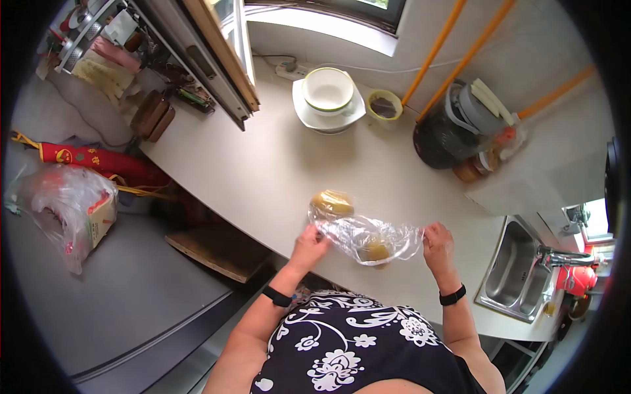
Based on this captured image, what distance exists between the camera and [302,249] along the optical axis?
407mm

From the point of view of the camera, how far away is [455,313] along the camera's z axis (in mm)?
291

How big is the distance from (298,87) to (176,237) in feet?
2.557

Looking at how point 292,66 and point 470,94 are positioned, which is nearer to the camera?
point 470,94

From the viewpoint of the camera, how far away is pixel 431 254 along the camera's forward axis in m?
0.368

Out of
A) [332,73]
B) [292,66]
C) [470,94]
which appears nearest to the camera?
[470,94]

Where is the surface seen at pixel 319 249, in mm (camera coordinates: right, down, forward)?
(12, 127, 411)

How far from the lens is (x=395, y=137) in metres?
0.561

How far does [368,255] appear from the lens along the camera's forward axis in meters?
0.471

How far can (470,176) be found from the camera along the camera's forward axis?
47.7cm

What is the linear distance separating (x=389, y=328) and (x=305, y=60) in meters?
0.773

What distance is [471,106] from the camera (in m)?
0.289

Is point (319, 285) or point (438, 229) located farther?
point (319, 285)

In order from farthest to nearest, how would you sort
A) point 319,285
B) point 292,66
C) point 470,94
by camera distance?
point 319,285, point 292,66, point 470,94

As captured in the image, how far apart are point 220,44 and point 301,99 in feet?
1.067

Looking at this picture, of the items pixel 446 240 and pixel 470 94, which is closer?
pixel 470 94

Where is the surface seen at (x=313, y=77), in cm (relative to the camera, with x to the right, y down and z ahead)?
(-0.1, -29.7, 48.4)

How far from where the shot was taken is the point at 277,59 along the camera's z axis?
0.640 m

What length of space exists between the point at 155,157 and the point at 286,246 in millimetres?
635

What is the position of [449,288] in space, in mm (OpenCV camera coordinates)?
(289, 212, 320)

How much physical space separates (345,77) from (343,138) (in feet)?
0.597

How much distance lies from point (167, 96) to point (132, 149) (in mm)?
382

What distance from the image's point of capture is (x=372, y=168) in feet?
1.843
